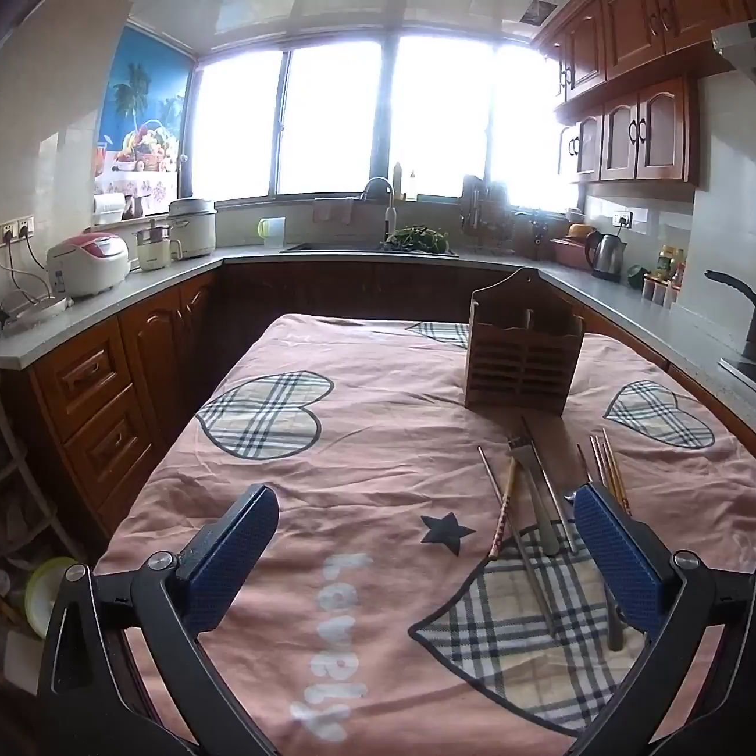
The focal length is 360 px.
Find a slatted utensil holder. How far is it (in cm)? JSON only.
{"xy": [526, 334], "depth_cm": 42.8}
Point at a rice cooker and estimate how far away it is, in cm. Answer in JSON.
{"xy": [190, 218], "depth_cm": 129.9}
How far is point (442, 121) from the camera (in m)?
1.780
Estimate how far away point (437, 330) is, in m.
0.740
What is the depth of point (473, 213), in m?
1.690
